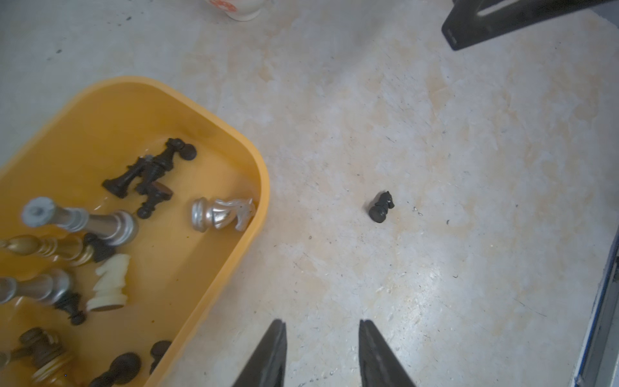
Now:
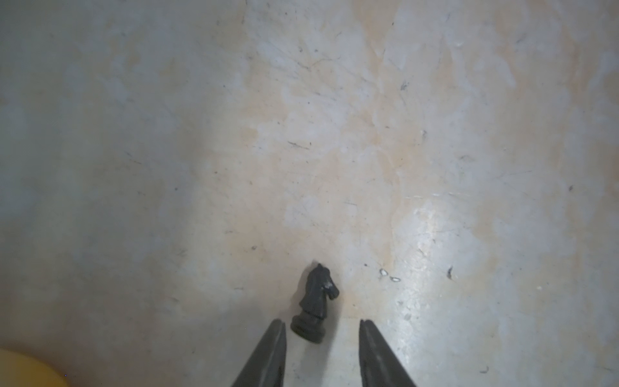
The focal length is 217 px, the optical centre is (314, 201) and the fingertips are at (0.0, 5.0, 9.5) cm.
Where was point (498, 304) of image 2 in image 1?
[469, 246]
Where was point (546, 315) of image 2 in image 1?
[493, 262]
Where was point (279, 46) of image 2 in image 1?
[392, 97]
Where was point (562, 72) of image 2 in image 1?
[521, 152]
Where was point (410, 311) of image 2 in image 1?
[424, 232]
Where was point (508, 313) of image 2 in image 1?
[473, 253]
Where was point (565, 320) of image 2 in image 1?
[503, 268]
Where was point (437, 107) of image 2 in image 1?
[457, 146]
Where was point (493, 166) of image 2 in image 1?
[479, 181]
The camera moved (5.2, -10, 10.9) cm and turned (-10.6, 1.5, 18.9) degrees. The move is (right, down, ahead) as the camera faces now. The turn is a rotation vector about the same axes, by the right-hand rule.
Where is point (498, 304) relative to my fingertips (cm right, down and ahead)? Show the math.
Same point in image 1: (469, 246)
Lens distortion: small
With the camera's turn undone = (469, 246) rotated by (10.6, -1.5, -18.9) degrees = (460, 155)
Parallax in y = 155 - 304 = -149 px
Pixels from centre = 155 - 201 = -46 px
Depth = (focal length × move down - pixels from centre × move ahead) / parallax = (217 × (-10) - (-46) × 10.9) / (-149) = (-2170 - (-501.4)) / (-149) = -1668.6 / (-149) = 11.2 cm
Right of the camera ≈ 9.5 cm
Down from the camera ≈ 4.9 cm
From the fingertips = (right, down, depth) - fingertips = (9.5, 4.9, 11.2) - (0.0, 5.0, 9.5) = (9.5, -0.1, 1.7) cm
Would the fingertips close on that exact spot? no
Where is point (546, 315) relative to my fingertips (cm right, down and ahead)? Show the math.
Same point in image 1: (493, 262)
Lens distortion: small
With the camera's turn undone = (493, 262) rotated by (10.6, -1.5, -18.9) degrees = (485, 163)
Parallax in y = 163 - 315 = -152 px
Pixels from centre = 163 - 201 = -38 px
Depth = (focal length × move down - pixels from centre × move ahead) / parallax = (217 × (-10) - (-38) × 10.9) / (-152) = (-2170 - (-414.2)) / (-152) = -1755.8 / (-152) = 11.6 cm
Right of the camera ≈ 12.5 cm
Down from the camera ≈ 5.7 cm
From the fingertips = (right, down, depth) - fingertips = (12.5, 5.7, 11.6) - (0.0, 5.0, 9.5) = (12.5, 0.7, 2.1) cm
Would the fingertips close on that exact spot? no
